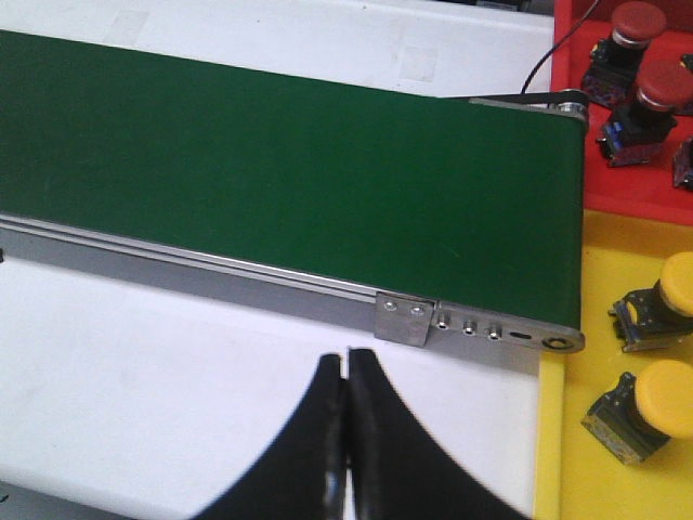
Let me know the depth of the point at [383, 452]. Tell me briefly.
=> 2.9 inches or so.
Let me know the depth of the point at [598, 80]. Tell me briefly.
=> 16.9 inches or so.
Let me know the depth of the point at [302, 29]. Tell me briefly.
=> 19.9 inches or so.
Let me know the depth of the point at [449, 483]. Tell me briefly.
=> 2.6 inches or so.
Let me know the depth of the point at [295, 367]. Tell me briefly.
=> 13.8 inches or so.
